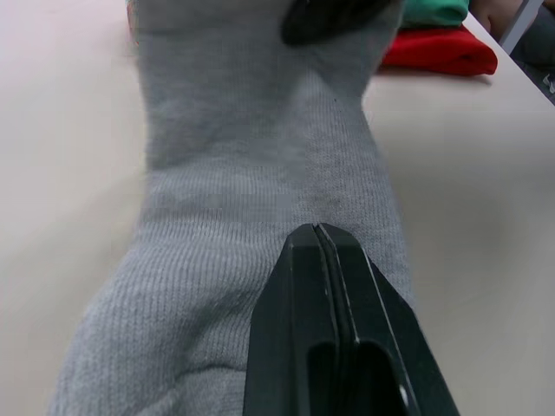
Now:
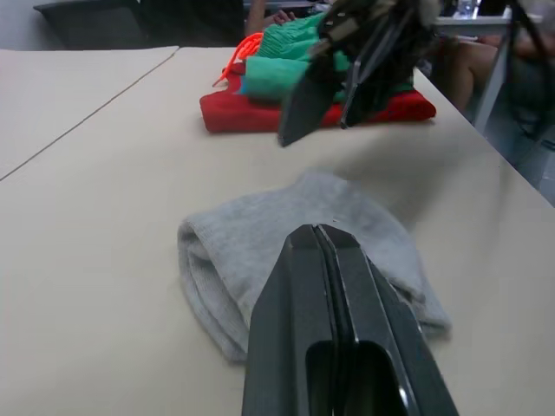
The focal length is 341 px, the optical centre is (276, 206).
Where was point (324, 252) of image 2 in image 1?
on the gripper
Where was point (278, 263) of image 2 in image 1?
on the gripper
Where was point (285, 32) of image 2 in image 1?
out of view
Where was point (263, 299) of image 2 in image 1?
on the gripper
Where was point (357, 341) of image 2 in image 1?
on the gripper
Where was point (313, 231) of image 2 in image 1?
on the gripper
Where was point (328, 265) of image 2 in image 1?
on the gripper
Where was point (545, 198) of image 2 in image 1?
out of view
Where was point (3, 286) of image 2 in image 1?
out of view
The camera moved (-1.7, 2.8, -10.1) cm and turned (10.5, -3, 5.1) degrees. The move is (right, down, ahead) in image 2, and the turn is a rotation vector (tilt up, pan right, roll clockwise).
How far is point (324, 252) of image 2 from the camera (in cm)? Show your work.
Same point in image 1: it moves with the camera, so can't triangulate
Estimated depth ≈ 7.6 cm
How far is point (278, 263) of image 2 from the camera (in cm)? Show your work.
Same point in image 1: it moves with the camera, so can't triangulate
Estimated depth ≈ 8.0 cm
